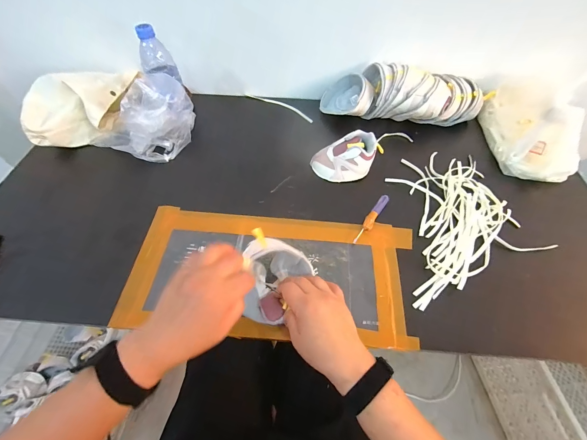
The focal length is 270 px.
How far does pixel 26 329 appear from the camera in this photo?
0.916 m

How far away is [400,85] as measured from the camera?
22.76 inches

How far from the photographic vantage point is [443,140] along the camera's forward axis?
0.620 meters

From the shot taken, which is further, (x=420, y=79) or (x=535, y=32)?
(x=535, y=32)

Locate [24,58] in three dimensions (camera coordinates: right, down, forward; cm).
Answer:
(-74.8, -45.0, 74.2)

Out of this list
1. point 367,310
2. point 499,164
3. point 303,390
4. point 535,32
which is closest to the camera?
point 367,310

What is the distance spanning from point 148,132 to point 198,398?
525 mm

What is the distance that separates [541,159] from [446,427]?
37.50 inches

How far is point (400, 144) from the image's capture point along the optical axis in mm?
606

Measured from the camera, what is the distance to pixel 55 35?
78.0cm

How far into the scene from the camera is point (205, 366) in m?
0.536

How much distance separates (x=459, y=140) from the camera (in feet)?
2.045

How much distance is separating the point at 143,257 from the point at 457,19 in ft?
3.219

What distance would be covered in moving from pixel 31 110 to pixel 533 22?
1.154m

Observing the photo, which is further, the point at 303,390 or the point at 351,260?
the point at 303,390

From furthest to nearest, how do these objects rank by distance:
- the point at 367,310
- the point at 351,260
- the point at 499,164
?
the point at 499,164 → the point at 351,260 → the point at 367,310

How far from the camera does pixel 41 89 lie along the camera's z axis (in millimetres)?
555

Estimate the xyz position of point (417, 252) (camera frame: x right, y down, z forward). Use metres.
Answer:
(0.214, 0.056, 0.459)

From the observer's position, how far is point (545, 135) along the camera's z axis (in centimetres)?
52.7

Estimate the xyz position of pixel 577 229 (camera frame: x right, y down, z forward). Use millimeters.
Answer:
(497, 17, 466)

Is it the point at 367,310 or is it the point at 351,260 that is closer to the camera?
the point at 367,310

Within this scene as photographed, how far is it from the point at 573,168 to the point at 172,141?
82.6cm

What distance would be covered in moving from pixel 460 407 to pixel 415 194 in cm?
92.5
